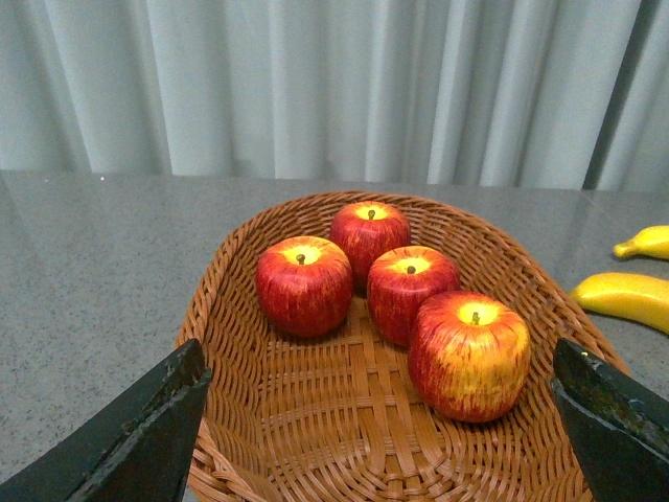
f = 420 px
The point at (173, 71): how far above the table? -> 15.2 cm
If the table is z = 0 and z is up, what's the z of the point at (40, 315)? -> 0.0 cm
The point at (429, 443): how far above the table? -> 1.6 cm
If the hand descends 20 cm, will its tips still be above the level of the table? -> nope
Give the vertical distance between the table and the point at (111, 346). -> 0.0 cm
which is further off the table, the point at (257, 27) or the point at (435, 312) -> the point at (257, 27)
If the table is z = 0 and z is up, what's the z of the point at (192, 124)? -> 7.9 cm
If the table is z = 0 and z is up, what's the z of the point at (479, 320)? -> 7.6 cm
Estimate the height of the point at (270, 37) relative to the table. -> 19.7 cm
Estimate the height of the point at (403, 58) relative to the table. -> 17.3 cm
